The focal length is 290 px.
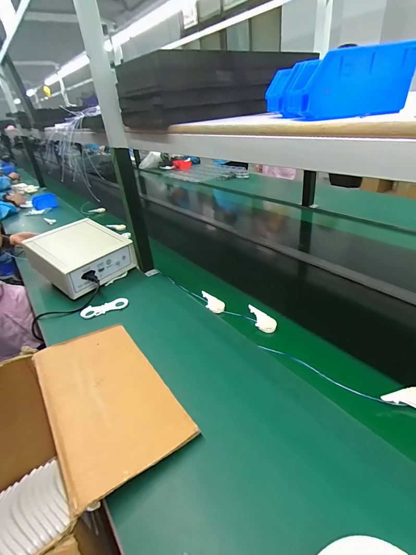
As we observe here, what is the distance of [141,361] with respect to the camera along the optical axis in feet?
2.07

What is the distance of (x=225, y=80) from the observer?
62.2 cm

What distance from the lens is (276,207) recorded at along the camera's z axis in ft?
8.19

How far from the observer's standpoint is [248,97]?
67.3 centimetres

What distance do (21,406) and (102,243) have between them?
633 millimetres

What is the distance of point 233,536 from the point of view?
39.8 centimetres

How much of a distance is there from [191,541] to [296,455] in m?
0.20

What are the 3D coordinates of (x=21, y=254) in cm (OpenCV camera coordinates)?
(-81.3, -9.9, 126.3)

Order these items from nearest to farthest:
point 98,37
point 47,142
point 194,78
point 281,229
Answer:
1. point 194,78
2. point 98,37
3. point 47,142
4. point 281,229

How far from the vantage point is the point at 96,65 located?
2.309ft

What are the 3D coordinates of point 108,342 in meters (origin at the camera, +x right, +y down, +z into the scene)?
(-0.236, 0.154, 0.689)

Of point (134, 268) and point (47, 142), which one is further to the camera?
point (47, 142)

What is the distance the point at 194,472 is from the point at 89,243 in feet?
2.98

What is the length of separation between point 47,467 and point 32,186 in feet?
6.32

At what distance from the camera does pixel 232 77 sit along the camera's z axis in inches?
24.75

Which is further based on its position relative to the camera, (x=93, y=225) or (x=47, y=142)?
(x=47, y=142)

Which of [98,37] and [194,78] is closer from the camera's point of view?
[194,78]

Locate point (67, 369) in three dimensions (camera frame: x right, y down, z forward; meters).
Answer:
(-0.288, 0.187, 0.595)

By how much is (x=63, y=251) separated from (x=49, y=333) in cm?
36.1

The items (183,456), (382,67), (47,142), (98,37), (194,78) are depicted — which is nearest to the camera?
(382,67)

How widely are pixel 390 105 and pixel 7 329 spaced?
1.26 meters

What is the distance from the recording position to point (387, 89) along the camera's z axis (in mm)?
362

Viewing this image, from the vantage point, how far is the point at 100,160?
261.0 centimetres
